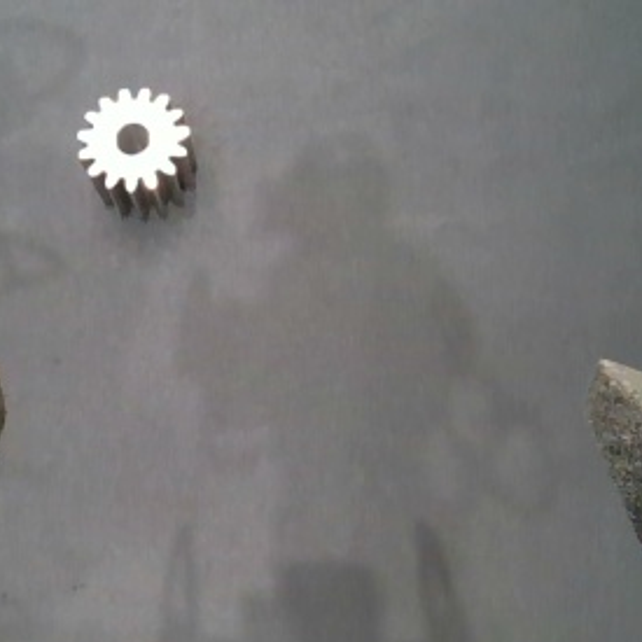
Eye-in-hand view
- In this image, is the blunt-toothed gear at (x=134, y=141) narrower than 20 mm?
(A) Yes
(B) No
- (B) No
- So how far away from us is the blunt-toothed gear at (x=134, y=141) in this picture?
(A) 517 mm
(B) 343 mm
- (B) 343 mm
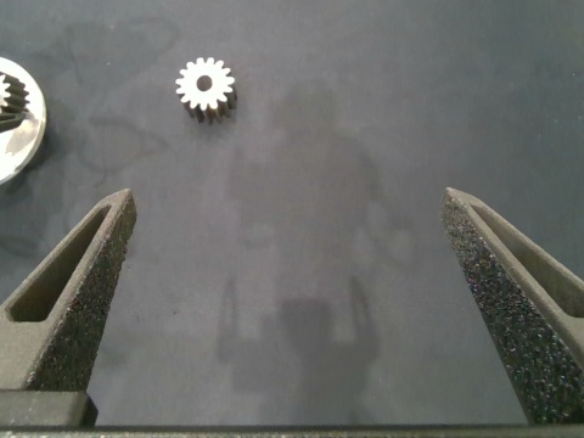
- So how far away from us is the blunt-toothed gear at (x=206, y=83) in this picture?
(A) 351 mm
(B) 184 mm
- (A) 351 mm
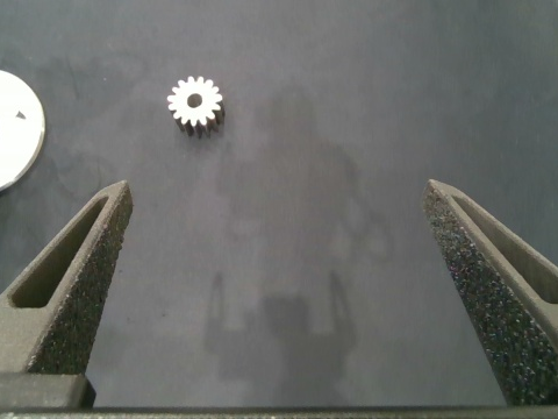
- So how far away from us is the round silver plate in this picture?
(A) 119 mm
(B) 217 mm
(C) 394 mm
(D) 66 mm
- (C) 394 mm
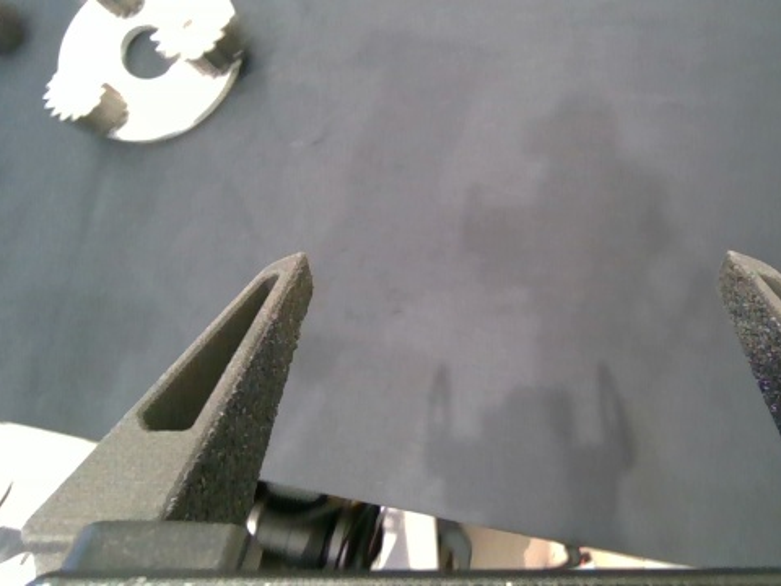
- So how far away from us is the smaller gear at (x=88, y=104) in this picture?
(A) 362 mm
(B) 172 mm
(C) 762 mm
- (A) 362 mm
